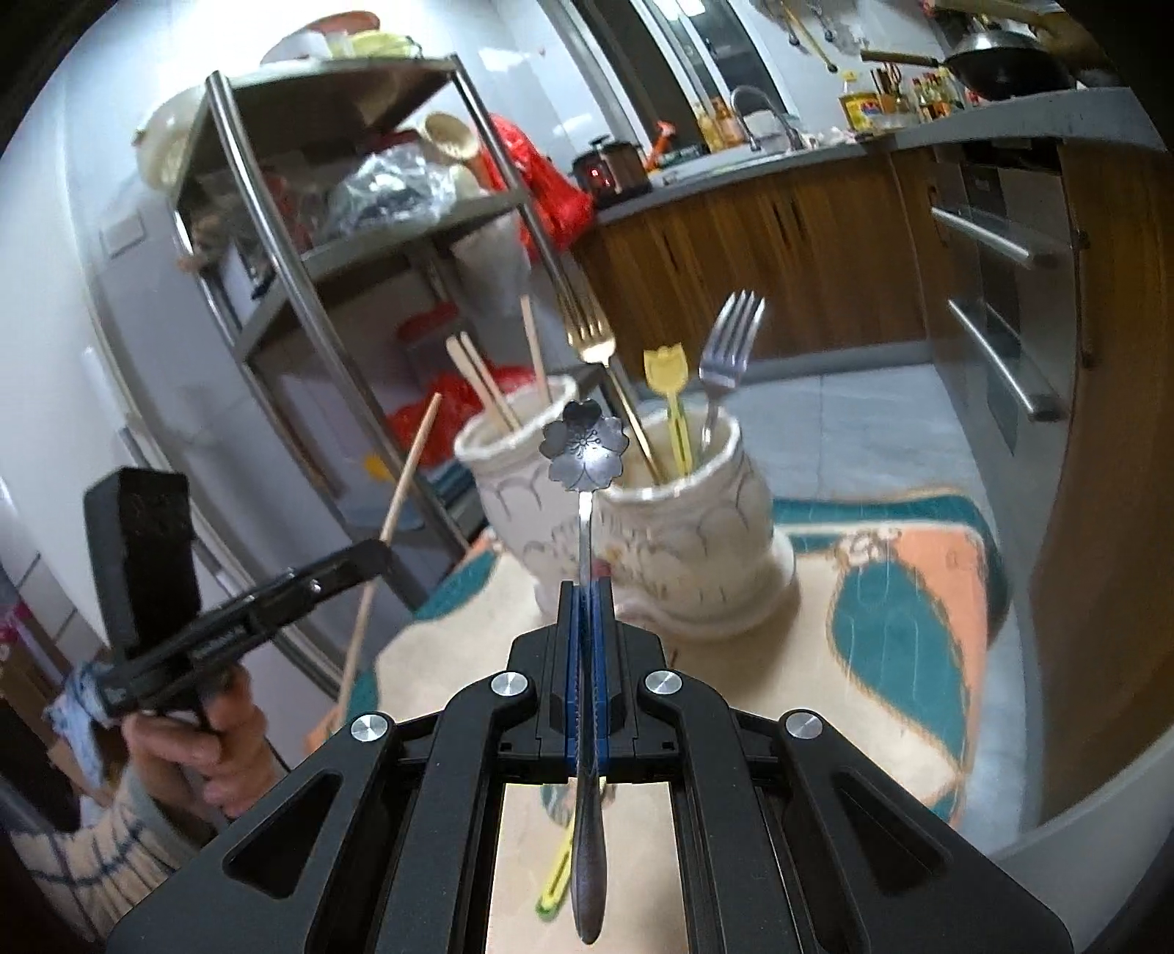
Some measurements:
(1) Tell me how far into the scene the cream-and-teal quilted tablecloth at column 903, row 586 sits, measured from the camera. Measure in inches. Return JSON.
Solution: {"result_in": 8.5}
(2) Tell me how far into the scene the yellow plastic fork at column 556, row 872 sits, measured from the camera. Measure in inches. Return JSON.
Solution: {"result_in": 6.4}
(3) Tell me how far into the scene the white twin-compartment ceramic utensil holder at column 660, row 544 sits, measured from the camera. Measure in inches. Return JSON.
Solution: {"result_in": 8.4}
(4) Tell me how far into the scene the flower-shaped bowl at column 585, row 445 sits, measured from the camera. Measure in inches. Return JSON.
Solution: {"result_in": 5.5}
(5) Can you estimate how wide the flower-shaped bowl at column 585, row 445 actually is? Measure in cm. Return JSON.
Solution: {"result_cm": 2.8}
